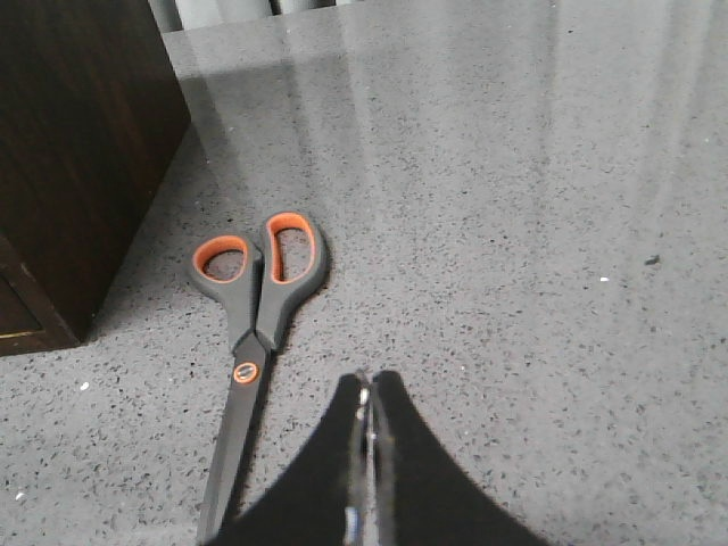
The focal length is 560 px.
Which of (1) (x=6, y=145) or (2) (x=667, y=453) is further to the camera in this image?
(1) (x=6, y=145)

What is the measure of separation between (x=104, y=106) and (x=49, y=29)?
53mm

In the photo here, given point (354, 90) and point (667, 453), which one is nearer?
point (667, 453)

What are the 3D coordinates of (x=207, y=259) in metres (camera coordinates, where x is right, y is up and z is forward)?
(-0.093, 0.001, 0.321)

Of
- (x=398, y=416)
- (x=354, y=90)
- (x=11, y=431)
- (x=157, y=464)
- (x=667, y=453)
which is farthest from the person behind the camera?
(x=354, y=90)

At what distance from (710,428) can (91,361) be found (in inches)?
10.77

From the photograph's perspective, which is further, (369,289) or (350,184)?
(350,184)

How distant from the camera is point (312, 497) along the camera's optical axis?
0.071 metres

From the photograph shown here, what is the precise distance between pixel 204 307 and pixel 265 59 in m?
0.355

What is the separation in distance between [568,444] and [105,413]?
0.650 ft

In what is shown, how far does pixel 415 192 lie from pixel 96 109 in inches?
7.60

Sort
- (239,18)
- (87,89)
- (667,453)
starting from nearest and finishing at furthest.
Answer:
(667,453) < (87,89) < (239,18)

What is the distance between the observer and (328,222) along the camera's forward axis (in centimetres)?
34.1

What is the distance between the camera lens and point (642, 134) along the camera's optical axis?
0.365 m

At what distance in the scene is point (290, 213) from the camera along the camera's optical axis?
1.090 feet

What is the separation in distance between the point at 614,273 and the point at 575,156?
0.111 metres

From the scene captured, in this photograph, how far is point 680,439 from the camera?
20.6 centimetres

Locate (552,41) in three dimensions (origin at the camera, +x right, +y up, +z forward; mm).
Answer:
(165, 197, 503)

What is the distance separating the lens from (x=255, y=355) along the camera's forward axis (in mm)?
256

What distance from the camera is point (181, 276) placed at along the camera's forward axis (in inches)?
12.60

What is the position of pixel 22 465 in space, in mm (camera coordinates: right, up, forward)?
(-147, -87, 238)

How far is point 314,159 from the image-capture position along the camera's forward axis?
1.312 ft

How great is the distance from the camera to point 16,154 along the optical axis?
25.2cm
